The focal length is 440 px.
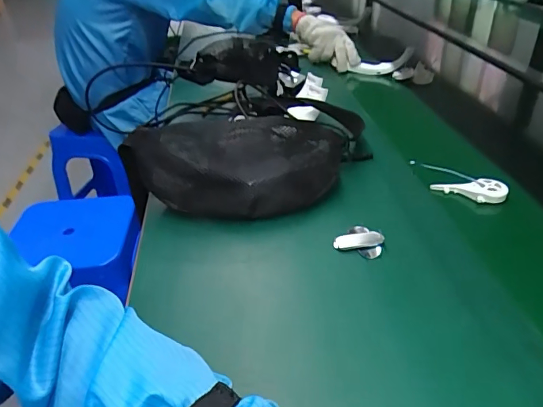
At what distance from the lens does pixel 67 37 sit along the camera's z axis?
1312mm

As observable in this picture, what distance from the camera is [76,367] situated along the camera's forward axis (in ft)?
1.02

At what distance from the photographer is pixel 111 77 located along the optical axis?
4.572 feet

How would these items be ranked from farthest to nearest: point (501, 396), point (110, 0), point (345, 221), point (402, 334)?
point (110, 0) > point (345, 221) > point (402, 334) > point (501, 396)

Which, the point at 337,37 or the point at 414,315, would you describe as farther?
the point at 337,37

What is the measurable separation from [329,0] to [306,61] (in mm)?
1145

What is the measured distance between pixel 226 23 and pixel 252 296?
2.847 feet

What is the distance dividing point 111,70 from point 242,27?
47.7cm

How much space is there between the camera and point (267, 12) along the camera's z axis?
3.693 ft

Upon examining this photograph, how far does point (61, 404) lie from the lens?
0.986 feet

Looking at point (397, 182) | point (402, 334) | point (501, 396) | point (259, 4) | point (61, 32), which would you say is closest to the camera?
point (501, 396)

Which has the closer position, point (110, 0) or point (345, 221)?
point (345, 221)

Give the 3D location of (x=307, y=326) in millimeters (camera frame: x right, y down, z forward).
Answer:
(38, 128, 462)

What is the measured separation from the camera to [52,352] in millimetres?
306

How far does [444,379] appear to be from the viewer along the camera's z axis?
15.87 inches

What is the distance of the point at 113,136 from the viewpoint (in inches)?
58.19

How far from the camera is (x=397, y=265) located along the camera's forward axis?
49.9cm

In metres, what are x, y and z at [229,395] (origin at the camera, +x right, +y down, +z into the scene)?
(-0.026, 0.120, 0.276)

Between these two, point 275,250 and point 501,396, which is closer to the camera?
point 501,396

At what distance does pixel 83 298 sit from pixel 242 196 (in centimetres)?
27.2

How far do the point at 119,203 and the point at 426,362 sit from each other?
96.7 cm

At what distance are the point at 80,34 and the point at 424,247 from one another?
3.892ft

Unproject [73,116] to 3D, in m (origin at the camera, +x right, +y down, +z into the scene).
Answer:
(-0.676, -0.297, 1.510)
